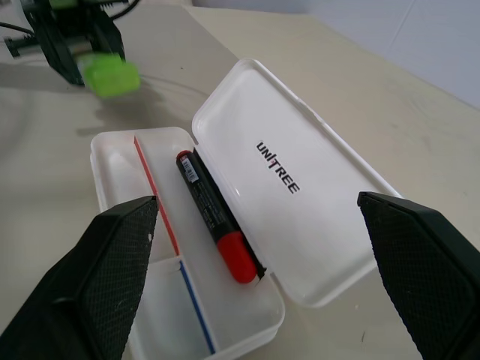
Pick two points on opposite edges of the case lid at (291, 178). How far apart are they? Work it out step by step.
True span ≈ 8.4 cm
Endpoints: (242, 229), (336, 133)
Apparent span = √((336 − 242)² + (229 − 133)²) = 134 px
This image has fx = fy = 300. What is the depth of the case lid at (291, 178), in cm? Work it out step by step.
Distance from the camera = focal length × true span ÷ apparent span = 300 × 8.4 ÷ 134 = 18.8 cm
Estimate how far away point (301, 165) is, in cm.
17.7
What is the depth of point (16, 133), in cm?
23.4
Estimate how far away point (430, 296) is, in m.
0.07
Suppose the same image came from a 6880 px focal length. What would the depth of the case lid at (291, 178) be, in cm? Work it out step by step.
Distance from the camera = focal length × true span ÷ apparent span = 6880 × 8.4 ÷ 134 = 431.3 cm
